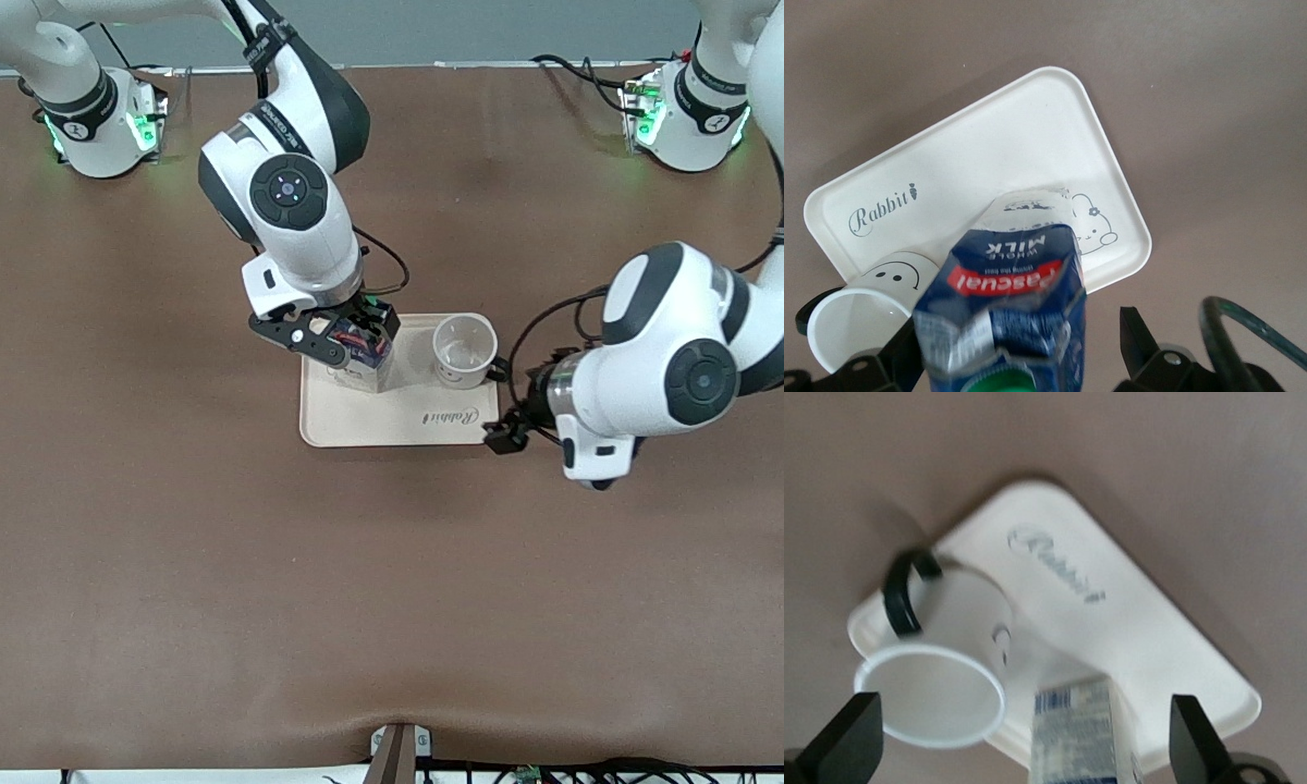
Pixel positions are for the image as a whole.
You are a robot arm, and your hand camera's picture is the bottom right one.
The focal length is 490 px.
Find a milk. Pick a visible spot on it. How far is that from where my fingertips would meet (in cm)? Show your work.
Where the fingertips would meet: pixel (1025, 720), depth ≈ 16.4 cm
Milk: pixel (1078, 764), depth ≈ 33.8 cm
Forward = object depth - fingertip depth = 33.8 - 16.4 = 17.4 cm
Right of the fingertips ≈ 2.5 cm
Down from the fingertips ≈ 9.7 cm
Distance = √(forward² + right² + down²) = √(17.4² + 2.5² + 9.7²) = 20.1 cm
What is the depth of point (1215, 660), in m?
0.402
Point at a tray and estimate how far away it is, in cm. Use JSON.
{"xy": [1153, 631], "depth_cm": 38.7}
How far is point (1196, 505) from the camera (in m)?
0.330
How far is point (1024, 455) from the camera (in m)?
0.314
